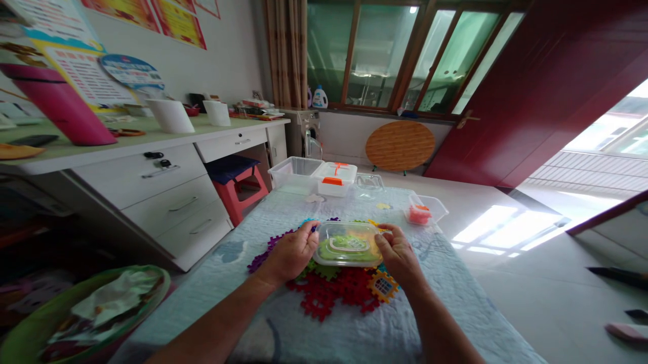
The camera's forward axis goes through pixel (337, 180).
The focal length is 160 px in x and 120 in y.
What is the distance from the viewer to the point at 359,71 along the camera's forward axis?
5.692 feet

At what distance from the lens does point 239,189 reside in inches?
52.93

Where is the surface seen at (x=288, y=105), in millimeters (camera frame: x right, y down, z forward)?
(-579, -1162, 1844)

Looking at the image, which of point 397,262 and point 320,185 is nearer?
point 397,262

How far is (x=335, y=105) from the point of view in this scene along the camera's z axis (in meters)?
1.956

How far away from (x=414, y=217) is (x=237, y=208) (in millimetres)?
978

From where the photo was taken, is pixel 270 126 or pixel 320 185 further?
pixel 270 126

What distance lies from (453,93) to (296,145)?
195.6 cm

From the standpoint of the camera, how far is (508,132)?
1706 millimetres

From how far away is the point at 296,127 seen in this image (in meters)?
1.404

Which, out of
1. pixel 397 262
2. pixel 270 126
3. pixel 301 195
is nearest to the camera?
pixel 397 262

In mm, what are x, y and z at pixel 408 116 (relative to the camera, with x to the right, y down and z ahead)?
(829, -982, 1827)

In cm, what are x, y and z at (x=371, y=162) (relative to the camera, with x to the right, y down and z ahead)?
(47.0, -31.4, 218.7)

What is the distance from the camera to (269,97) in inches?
74.10

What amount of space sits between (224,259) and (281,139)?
116.8cm

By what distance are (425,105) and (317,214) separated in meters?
2.440

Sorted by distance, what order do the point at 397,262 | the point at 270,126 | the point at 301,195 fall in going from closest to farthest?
1. the point at 397,262
2. the point at 301,195
3. the point at 270,126

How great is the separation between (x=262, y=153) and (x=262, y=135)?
7.37 inches

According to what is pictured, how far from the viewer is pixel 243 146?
2.852ft

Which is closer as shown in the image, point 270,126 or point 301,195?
point 301,195

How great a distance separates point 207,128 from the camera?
0.695m

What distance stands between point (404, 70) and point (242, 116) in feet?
5.579

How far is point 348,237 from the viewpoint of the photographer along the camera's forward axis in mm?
352
